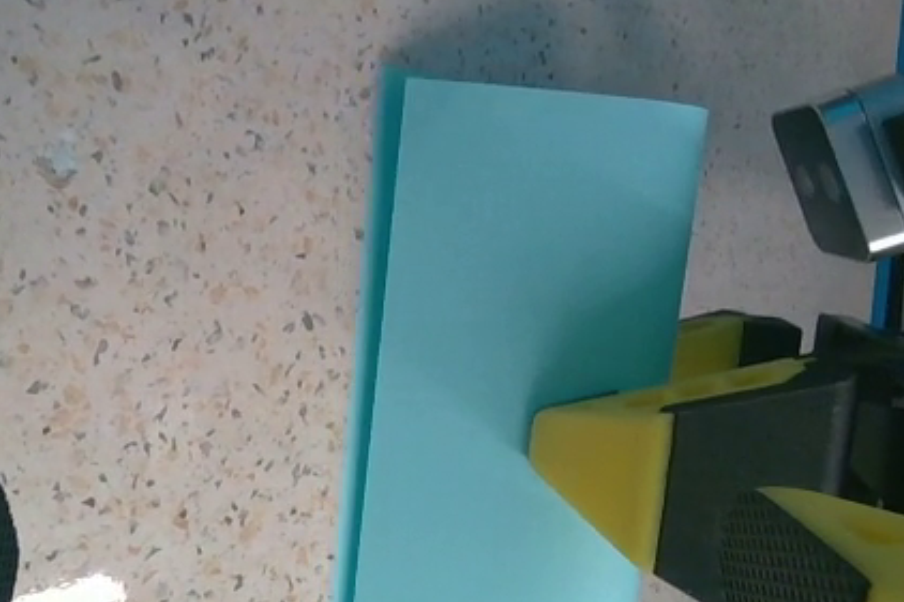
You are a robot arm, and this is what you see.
[INFO] end effector to the blue paper near x=530, y=208 axial: 12.1 cm.
[INFO] the blue paper near x=530, y=208 left/right of gripper: Right.
